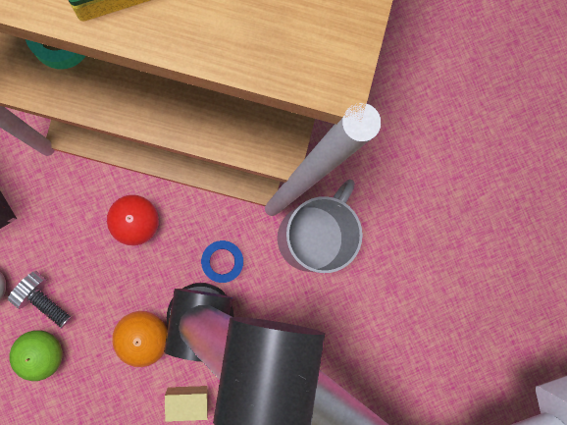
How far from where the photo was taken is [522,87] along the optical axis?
0.82m

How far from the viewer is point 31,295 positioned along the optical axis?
2.280 feet

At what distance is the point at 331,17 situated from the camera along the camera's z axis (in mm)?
307

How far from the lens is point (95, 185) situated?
29.41 inches

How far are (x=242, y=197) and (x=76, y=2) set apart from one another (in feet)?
1.60

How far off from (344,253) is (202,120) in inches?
11.12

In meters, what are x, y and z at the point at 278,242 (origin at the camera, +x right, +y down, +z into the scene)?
(-0.007, 0.039, 0.760)

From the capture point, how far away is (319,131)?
30.96 inches

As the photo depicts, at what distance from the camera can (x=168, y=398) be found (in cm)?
69.0

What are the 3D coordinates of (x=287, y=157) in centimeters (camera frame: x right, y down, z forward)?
(0.4, -4.8, 53.1)

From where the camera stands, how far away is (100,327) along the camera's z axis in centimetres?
73.2

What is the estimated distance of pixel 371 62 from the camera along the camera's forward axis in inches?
12.12

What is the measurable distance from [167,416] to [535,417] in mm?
396

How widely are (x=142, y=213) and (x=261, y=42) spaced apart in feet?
1.42

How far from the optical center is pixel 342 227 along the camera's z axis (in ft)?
2.48

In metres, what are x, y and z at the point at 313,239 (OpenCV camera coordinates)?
(0.038, 0.034, 0.769)
